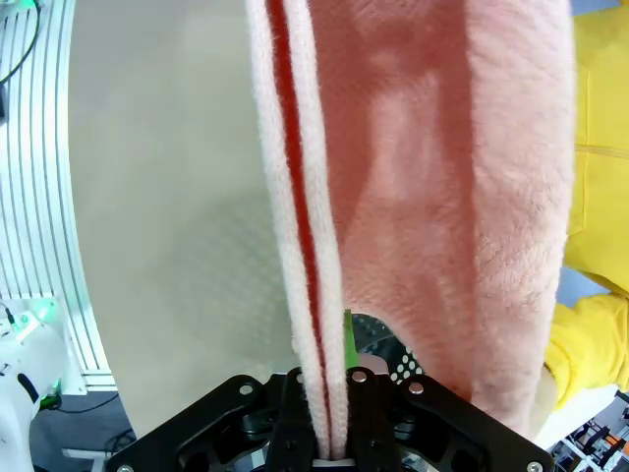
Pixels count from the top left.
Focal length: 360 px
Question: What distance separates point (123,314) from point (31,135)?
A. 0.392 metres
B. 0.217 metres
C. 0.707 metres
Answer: A

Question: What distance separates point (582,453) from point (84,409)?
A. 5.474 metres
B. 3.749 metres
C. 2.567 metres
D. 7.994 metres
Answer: B

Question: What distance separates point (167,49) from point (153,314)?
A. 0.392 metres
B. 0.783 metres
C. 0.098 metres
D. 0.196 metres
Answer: A

